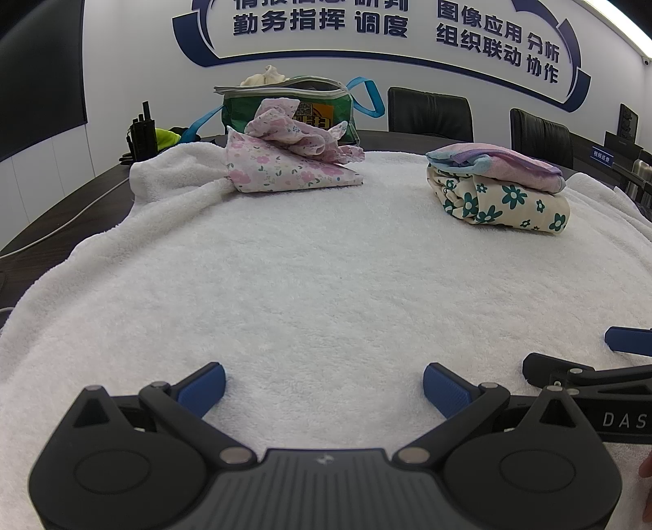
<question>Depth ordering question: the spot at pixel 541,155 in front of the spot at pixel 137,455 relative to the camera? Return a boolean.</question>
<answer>false</answer>
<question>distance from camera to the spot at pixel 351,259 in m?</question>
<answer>0.241 m</answer>
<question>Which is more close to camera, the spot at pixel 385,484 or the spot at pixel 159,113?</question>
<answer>the spot at pixel 385,484</answer>
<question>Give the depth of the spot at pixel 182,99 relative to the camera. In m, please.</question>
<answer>1.909 m</answer>
